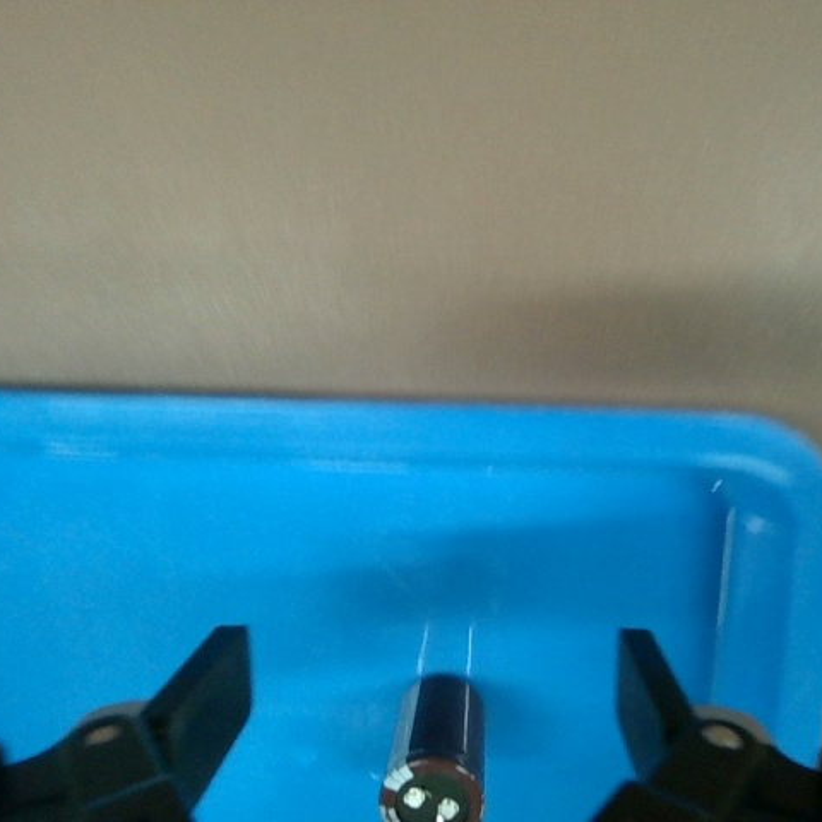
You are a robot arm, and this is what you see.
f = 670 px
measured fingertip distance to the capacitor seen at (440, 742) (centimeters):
4
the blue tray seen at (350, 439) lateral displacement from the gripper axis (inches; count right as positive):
-1
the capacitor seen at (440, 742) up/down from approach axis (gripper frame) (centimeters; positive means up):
-3
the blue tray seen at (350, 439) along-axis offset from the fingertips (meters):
0.03
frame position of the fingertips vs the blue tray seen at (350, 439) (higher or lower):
lower
